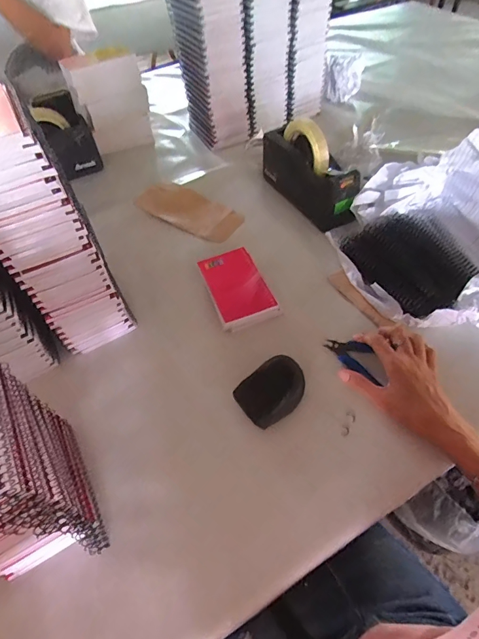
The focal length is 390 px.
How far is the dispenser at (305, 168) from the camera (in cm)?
67.3
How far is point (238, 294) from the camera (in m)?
0.569
